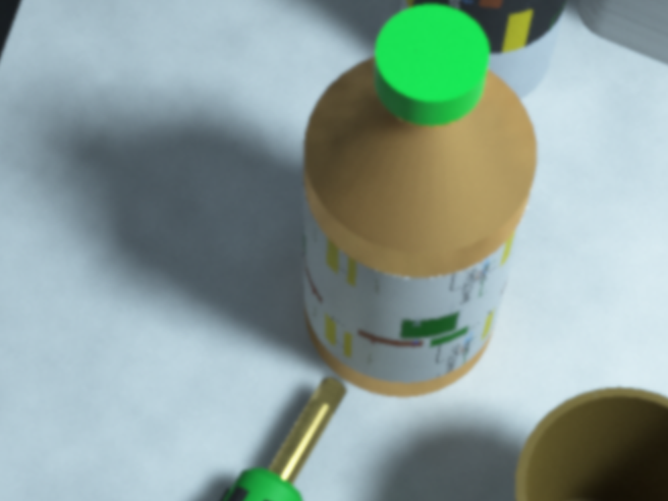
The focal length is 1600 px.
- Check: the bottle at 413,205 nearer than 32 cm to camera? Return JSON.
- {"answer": false}
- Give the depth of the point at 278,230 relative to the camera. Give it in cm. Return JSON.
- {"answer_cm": 59.2}
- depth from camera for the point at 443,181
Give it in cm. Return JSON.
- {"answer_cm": 44.5}
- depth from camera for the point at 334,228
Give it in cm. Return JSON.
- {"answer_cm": 46.7}
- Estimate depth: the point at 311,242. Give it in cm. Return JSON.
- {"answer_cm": 50.0}
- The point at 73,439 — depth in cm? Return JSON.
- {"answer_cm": 55.6}
